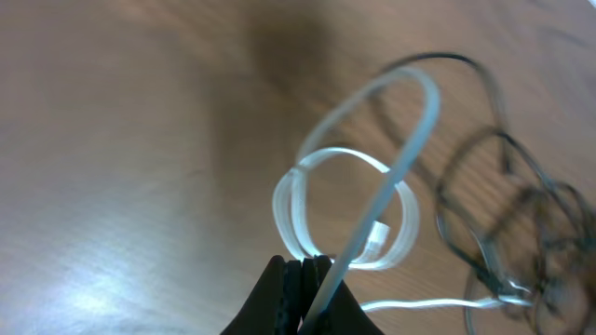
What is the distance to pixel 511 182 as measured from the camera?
0.335m

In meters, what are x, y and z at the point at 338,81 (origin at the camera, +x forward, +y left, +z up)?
(0.263, -0.033, 0.075)

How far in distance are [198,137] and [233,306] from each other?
12.8cm

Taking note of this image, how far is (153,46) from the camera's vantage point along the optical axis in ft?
0.696

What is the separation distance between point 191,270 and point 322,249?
10.3cm

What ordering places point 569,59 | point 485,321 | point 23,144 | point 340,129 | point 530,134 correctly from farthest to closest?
point 569,59, point 530,134, point 485,321, point 340,129, point 23,144

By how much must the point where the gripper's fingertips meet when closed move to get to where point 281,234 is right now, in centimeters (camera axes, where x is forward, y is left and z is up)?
(14.5, 1.4, -1.9)

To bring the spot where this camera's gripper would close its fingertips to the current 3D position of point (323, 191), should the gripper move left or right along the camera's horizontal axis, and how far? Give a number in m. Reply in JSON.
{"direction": "right", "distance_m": 0.020}

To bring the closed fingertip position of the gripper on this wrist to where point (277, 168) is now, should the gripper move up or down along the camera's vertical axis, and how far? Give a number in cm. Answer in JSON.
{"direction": "up", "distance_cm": 3.3}

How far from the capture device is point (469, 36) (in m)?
0.320

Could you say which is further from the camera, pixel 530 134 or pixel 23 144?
pixel 530 134

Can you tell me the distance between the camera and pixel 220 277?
0.222 metres

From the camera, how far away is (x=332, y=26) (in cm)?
26.3

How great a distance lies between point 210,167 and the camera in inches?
8.79

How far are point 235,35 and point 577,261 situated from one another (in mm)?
472

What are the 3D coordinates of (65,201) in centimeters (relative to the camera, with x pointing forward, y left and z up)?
(19.1, 15.0, -2.1)

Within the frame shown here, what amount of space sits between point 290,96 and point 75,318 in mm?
213

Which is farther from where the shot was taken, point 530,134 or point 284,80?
point 530,134

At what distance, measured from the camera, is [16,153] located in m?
0.183

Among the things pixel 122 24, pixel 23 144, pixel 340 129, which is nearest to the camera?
pixel 23 144

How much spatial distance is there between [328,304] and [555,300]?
43.4cm

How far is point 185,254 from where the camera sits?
0.215m

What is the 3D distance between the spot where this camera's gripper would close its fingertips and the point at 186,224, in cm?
14.5

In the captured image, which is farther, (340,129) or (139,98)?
(340,129)

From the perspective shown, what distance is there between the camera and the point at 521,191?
340mm

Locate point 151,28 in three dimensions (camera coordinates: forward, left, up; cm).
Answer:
(21.2, 10.6, 9.9)

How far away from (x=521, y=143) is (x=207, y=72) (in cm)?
34.6
